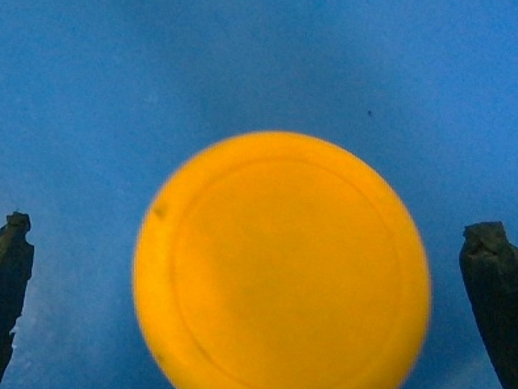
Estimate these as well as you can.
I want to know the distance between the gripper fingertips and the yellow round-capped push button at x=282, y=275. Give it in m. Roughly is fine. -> 0.04 m
